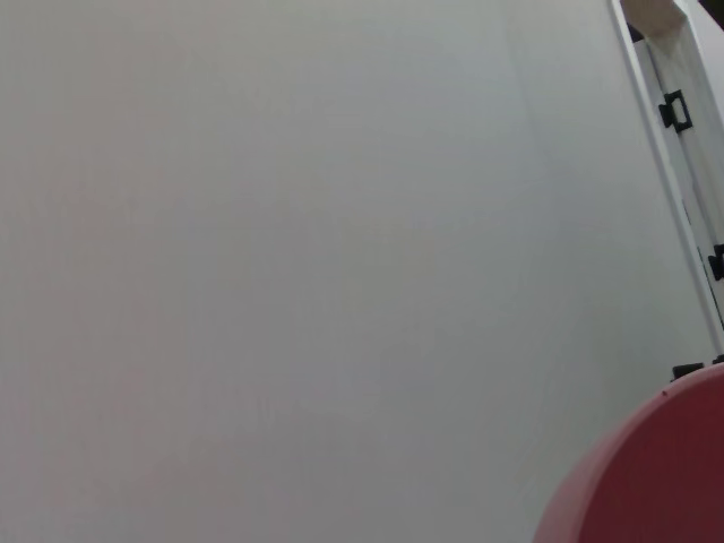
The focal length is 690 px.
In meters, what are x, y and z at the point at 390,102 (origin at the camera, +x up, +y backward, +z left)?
(0.169, -0.677, -0.036)

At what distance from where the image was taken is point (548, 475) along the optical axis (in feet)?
2.27

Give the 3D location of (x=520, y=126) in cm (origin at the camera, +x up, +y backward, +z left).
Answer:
(20.0, -93.0, -22.3)

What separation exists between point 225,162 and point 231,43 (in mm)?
102

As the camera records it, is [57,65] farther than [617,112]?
No

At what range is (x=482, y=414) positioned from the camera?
0.63 meters

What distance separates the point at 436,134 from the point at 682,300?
83.4cm

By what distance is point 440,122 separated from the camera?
0.75m

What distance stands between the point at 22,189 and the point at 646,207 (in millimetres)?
1190

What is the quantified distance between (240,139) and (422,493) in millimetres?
301

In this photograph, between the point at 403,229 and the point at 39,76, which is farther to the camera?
the point at 403,229

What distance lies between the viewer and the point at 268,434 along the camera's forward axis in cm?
44.1

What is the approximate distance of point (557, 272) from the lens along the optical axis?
2.891 ft

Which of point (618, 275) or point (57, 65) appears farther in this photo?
point (618, 275)

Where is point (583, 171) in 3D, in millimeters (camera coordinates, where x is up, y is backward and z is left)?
(161, -1080, -356)

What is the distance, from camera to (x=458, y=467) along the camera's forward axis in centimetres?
58.1

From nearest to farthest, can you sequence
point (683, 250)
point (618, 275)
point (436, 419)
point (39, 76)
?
point (39, 76)
point (436, 419)
point (618, 275)
point (683, 250)

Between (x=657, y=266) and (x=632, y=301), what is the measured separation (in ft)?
0.68

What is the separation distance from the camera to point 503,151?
0.86m

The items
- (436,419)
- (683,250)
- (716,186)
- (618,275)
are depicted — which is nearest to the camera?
(436,419)

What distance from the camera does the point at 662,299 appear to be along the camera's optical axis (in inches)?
48.18

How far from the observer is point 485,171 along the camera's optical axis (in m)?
0.80

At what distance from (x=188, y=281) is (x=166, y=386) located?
6.9 centimetres
